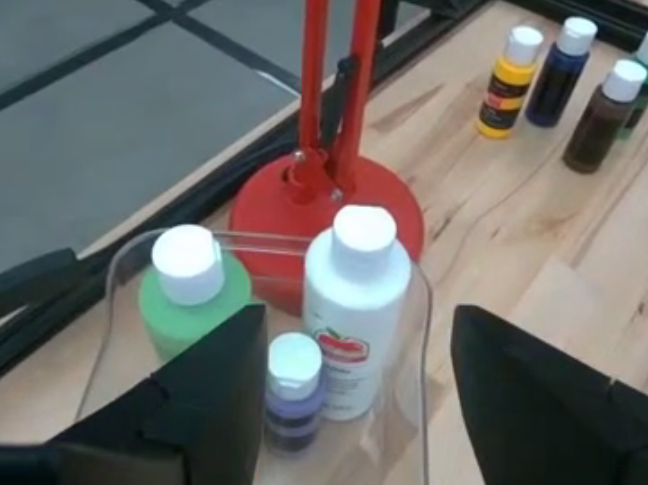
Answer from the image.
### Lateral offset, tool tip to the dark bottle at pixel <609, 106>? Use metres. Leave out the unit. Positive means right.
0.22

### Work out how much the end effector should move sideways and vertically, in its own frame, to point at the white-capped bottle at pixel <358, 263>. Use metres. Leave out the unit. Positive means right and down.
0.01, 0.04

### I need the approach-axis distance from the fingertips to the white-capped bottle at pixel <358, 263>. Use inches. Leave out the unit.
5

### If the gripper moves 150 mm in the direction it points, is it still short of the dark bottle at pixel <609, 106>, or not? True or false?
True

